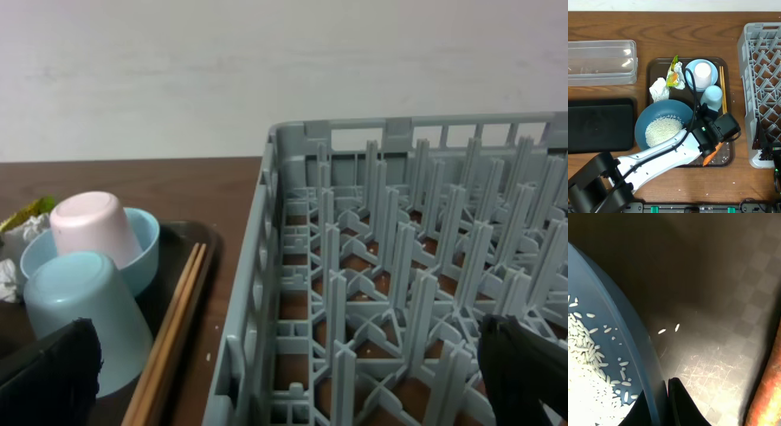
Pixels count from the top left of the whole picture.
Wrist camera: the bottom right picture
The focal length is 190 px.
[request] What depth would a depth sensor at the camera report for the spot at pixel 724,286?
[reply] 146mm
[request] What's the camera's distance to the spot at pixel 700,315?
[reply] 151mm
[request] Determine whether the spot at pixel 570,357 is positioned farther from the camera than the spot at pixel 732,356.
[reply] no
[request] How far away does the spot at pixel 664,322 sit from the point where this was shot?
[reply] 155mm
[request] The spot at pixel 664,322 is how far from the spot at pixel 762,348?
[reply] 77mm
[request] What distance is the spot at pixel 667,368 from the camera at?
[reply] 159mm
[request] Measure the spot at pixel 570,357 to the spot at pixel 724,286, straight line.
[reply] 120mm
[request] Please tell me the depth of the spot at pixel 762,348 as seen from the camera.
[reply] 149mm
